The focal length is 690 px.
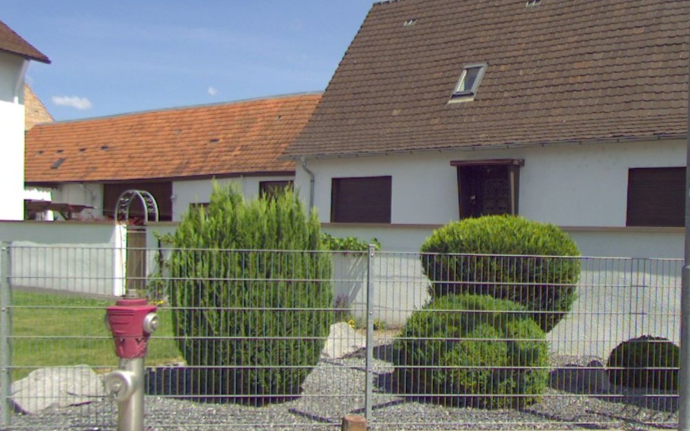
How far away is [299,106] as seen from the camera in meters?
23.7

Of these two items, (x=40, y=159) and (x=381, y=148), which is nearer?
(x=381, y=148)

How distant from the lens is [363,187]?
16.7m

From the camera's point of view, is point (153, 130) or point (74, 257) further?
point (153, 130)

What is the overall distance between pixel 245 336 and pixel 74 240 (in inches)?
433

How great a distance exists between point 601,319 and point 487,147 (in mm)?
6782

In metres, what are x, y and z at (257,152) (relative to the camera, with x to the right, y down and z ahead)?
(-2.82, -1.95, 22.69)

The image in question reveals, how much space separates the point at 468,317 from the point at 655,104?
8790 mm

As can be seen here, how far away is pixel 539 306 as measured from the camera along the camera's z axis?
274 inches

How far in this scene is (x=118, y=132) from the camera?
28.6 meters

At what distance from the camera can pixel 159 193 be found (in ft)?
82.7

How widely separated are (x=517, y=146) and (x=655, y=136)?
2720mm

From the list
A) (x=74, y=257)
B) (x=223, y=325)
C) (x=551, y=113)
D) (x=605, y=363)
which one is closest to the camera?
(x=223, y=325)

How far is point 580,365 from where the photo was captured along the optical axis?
7.69 meters

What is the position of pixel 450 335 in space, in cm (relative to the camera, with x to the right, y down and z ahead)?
(79, 87, 512)

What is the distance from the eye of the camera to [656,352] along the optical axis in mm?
6735

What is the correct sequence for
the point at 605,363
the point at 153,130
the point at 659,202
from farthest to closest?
1. the point at 153,130
2. the point at 659,202
3. the point at 605,363

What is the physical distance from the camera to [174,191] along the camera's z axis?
24.2 metres

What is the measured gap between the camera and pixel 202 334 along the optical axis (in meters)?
4.88

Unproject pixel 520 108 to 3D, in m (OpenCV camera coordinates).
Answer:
(3.77, -2.21, 14.77)

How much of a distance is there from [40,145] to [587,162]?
2588 cm

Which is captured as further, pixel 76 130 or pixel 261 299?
pixel 76 130

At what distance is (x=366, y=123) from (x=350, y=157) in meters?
1.01
